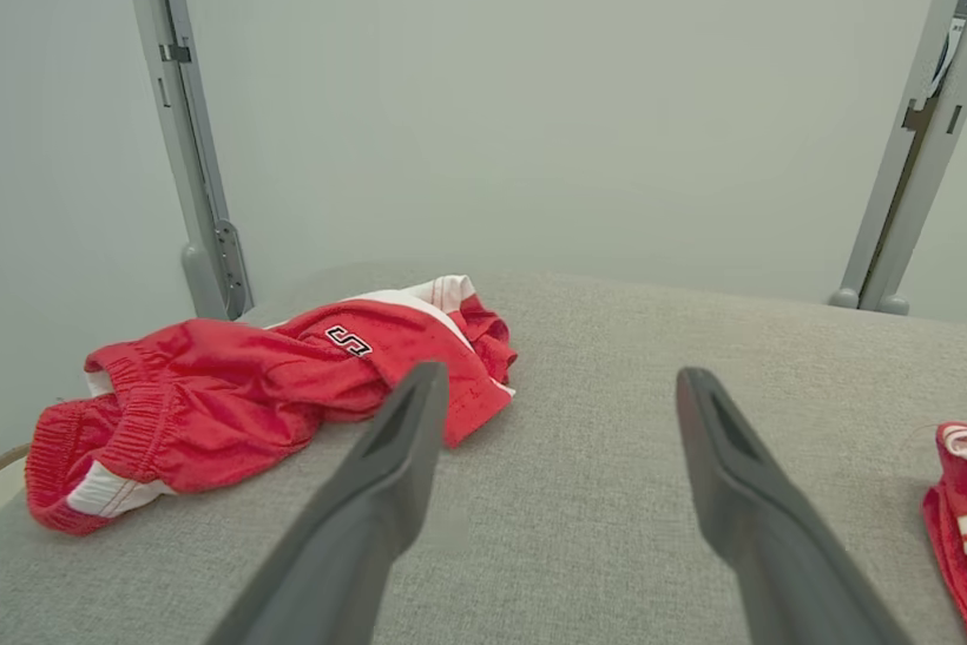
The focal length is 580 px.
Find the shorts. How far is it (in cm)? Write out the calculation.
Location: (261, 389)
Edges: (30, 453), (508, 339)
Apparent size = sqrt((508 - 30)**2 + (453 - 339)**2) = 491 px
Physical size ~ 24.2 cm
Depth = focal length * physical size / apparent size = 580 * 24.2 / 491 = 28.6 cm
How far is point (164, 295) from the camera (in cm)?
77.1
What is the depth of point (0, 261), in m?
0.550
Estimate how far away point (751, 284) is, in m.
0.858
